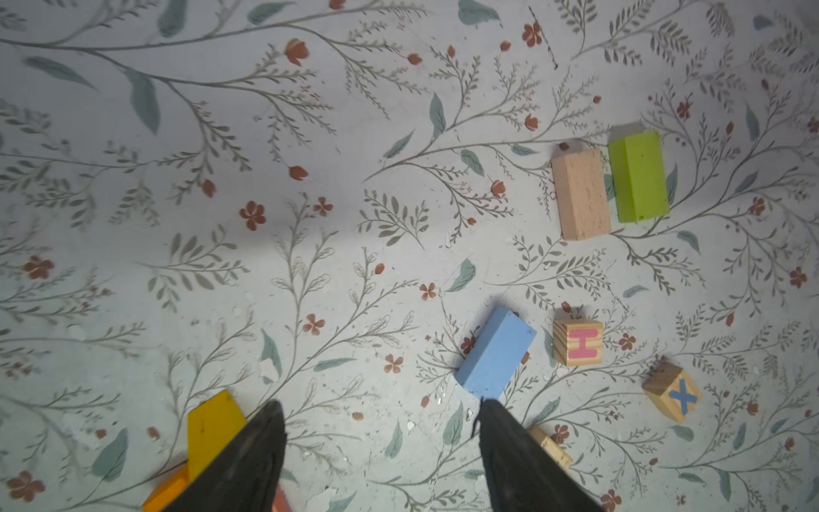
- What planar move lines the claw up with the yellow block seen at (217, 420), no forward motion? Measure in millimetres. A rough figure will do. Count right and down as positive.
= [-104, 81]
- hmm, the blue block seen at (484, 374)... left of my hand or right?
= right
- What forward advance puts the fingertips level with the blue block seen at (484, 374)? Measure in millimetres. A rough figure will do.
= 83
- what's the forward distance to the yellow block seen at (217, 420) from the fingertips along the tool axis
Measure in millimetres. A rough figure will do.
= 57
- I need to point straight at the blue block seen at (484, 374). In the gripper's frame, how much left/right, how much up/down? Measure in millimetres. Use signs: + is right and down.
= [71, 74]
